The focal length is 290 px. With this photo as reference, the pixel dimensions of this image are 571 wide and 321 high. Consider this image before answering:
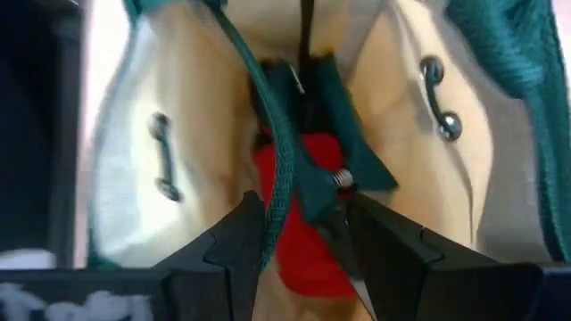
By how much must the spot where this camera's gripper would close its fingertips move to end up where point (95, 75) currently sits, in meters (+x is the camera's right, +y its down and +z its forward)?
(-0.162, -0.086, 0.123)

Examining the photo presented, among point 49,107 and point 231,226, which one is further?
point 49,107

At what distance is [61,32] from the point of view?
0.24 metres

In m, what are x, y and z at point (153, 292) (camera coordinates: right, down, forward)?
(-0.016, 0.017, 0.036)

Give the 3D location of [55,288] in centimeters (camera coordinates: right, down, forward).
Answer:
(-2.8, 1.6, 3.5)

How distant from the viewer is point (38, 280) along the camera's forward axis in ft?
0.12

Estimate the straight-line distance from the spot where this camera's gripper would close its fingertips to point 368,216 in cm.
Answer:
2.8

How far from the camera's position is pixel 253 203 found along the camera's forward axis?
0.09 meters

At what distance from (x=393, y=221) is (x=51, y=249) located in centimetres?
25.2

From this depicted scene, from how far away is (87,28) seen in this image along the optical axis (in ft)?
0.77

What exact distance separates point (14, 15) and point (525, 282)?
1.154ft

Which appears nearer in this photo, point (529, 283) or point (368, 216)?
point (529, 283)

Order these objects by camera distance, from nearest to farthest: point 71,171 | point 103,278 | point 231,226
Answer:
point 103,278 → point 231,226 → point 71,171

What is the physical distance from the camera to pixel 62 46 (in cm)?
23.6

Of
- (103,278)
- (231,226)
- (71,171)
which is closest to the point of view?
(103,278)

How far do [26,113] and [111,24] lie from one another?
0.10 m

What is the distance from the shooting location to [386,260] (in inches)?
2.96

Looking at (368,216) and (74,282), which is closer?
(74,282)

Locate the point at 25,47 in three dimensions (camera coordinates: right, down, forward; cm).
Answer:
(-21.4, -9.2, 23.9)

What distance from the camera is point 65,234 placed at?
0.22 meters

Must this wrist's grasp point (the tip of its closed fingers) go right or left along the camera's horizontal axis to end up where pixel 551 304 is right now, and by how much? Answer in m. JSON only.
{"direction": "right", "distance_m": 0.024}

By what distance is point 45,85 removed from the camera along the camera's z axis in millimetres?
236

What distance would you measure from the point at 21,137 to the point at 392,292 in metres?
0.30

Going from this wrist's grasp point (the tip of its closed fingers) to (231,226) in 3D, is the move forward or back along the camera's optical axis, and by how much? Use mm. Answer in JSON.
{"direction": "back", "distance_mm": 32}

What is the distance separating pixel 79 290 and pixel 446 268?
0.195 ft

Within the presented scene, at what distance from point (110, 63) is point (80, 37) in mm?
36

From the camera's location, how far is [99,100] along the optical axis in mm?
229
